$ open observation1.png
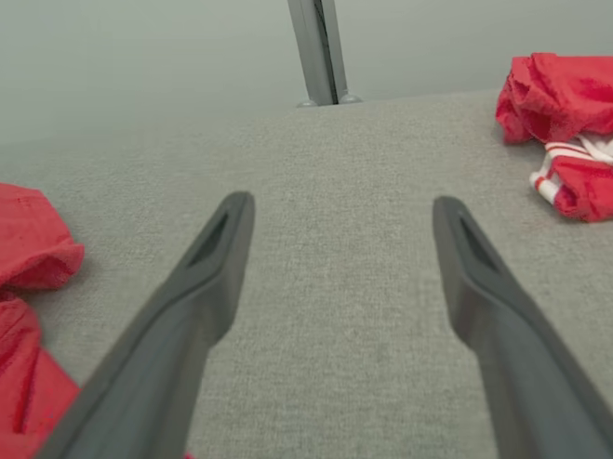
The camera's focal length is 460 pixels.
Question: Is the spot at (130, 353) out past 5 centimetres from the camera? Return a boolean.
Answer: true

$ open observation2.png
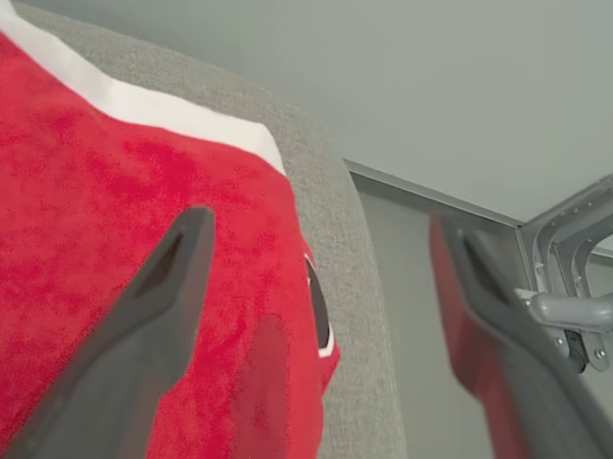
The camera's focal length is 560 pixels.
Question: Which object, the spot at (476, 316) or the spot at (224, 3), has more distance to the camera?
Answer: the spot at (224, 3)

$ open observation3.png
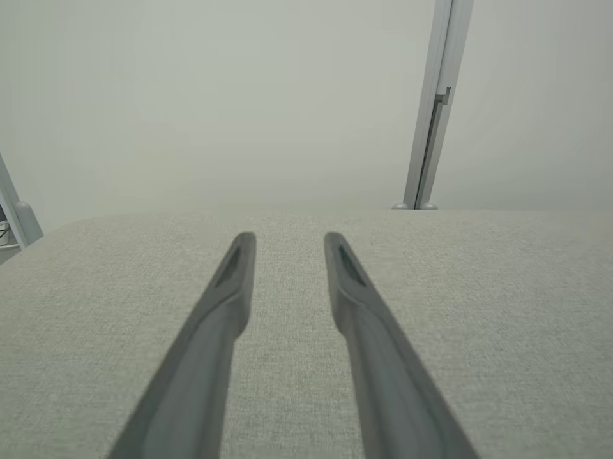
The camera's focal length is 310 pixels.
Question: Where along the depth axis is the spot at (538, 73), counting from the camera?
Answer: ~63.2 centimetres

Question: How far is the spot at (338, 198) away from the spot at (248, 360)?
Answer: ~59.3 centimetres

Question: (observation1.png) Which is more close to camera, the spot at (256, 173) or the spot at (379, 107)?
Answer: the spot at (256, 173)

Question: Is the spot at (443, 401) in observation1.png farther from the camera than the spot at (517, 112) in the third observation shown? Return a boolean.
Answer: false

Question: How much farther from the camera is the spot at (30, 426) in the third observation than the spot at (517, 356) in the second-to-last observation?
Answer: 11.7 centimetres

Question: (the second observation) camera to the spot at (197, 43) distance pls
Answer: ~57.2 centimetres

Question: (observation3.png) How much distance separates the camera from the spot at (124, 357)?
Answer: ~23.4 centimetres

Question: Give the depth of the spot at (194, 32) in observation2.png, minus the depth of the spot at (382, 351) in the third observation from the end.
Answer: 36.9 centimetres

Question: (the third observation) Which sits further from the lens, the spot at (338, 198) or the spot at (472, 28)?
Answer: the spot at (338, 198)

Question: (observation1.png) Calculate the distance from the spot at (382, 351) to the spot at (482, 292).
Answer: ~12.5 centimetres

